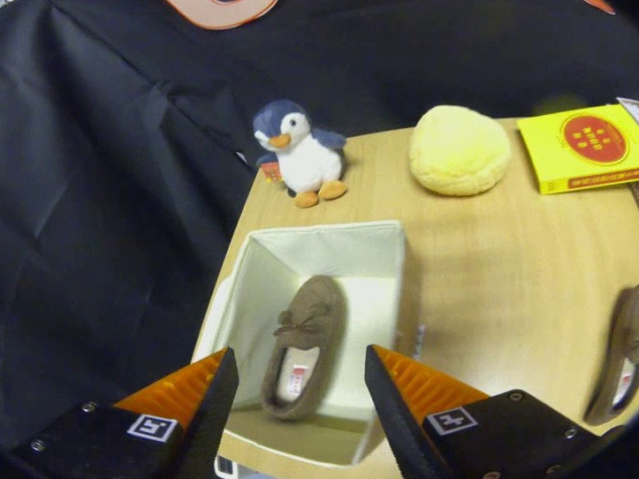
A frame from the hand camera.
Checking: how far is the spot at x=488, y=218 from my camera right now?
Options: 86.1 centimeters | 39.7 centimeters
39.7 centimeters
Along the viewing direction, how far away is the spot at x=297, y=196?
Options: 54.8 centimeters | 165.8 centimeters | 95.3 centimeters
54.8 centimeters
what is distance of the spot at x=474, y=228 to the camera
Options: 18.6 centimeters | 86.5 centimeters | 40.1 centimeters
40.1 centimeters
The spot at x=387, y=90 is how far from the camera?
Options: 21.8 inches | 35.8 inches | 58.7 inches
21.8 inches
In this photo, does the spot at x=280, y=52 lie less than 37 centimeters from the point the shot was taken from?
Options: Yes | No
No
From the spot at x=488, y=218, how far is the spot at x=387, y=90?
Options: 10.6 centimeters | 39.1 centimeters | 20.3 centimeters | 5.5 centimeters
39.1 centimeters
